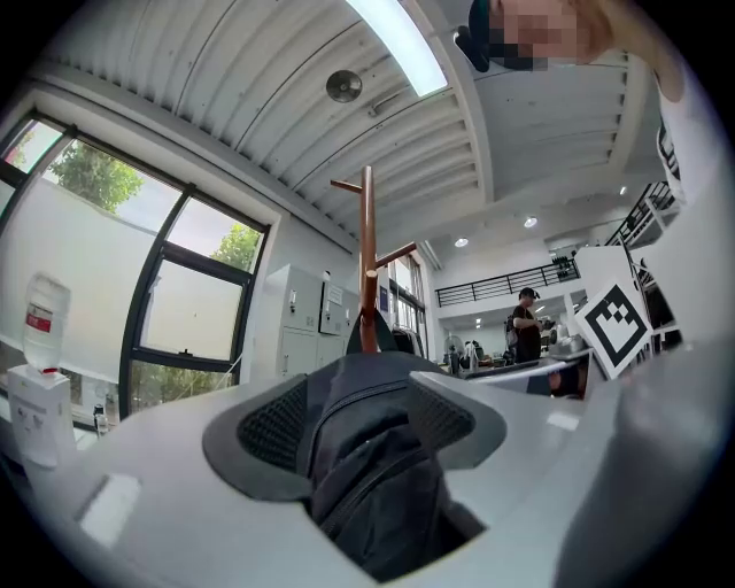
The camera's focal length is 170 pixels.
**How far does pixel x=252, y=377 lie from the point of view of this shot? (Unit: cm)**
Roughly 111.5 cm.

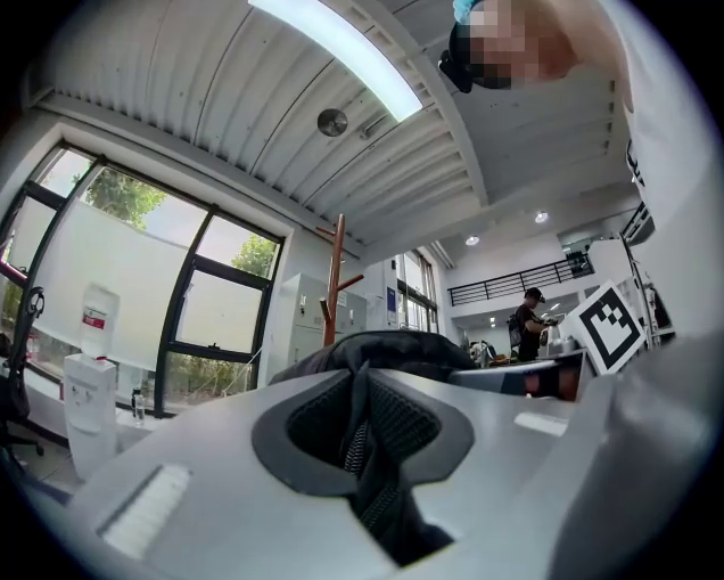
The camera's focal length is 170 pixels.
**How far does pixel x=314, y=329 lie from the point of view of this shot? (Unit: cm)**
Roughly 145.0 cm.

